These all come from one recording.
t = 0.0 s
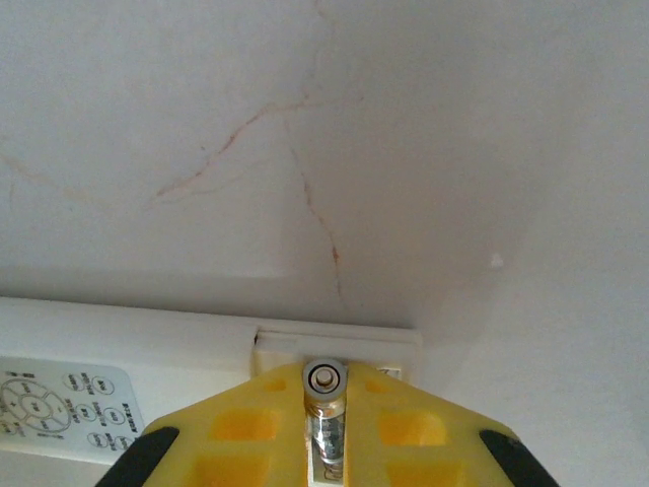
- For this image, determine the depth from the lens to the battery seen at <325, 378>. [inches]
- 3.3in
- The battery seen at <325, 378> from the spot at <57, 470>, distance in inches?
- 5.5in
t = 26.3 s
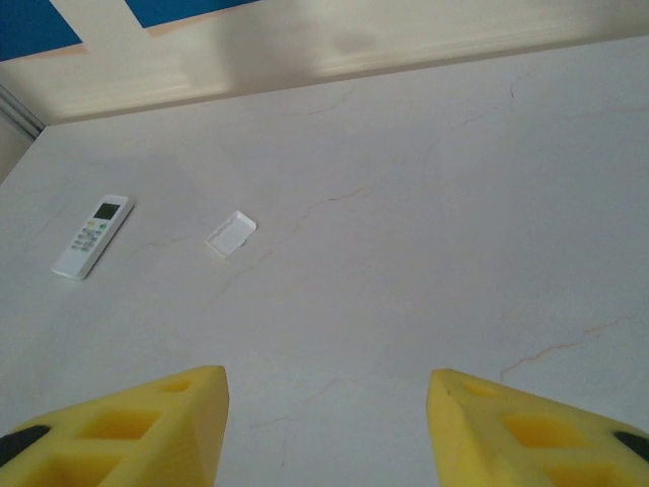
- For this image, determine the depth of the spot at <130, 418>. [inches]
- 2.8in
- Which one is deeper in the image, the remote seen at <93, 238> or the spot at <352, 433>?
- the remote seen at <93, 238>
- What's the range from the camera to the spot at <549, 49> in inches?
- 20.3in
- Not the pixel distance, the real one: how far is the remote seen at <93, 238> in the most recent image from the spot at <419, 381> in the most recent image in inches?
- 18.0in
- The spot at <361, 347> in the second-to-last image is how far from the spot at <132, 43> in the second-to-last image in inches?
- 3.1in
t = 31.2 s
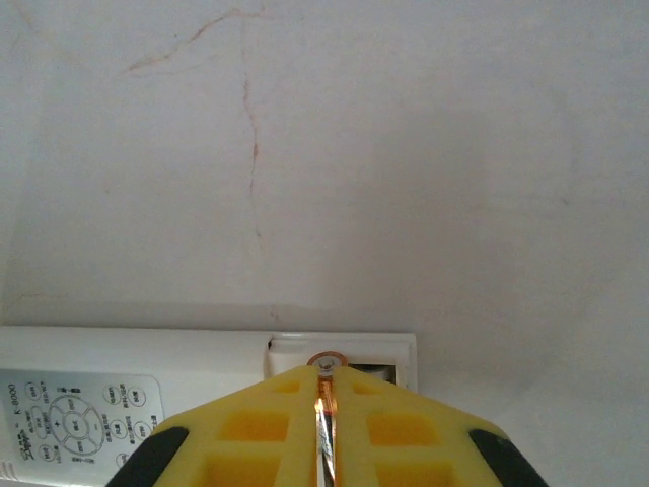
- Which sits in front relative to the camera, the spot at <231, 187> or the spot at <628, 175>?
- the spot at <628, 175>
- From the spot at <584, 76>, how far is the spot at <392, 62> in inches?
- 1.6in
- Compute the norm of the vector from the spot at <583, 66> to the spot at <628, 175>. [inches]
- 1.0in
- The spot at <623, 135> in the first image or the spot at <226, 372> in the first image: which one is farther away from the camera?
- the spot at <226, 372> in the first image
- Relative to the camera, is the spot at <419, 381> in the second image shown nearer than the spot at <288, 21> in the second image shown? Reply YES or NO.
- YES
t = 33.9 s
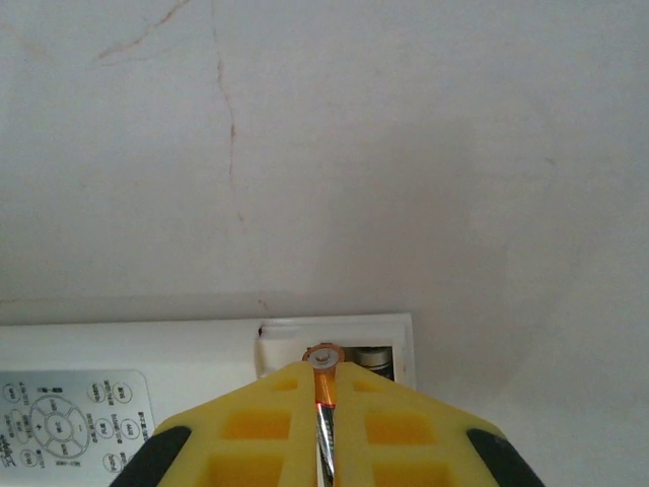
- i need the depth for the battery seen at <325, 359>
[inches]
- 3.6in
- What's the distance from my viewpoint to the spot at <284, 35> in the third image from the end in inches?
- 22.6in
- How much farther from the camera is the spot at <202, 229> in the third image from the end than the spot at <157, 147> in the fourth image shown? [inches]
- 15.5in
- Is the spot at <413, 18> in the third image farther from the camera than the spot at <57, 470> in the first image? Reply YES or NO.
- NO
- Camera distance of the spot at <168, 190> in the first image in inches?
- 3.6in
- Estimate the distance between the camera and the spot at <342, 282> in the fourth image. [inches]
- 4.2in
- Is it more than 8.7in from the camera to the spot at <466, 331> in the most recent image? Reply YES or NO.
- NO
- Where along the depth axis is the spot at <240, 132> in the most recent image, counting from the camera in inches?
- 4.1in
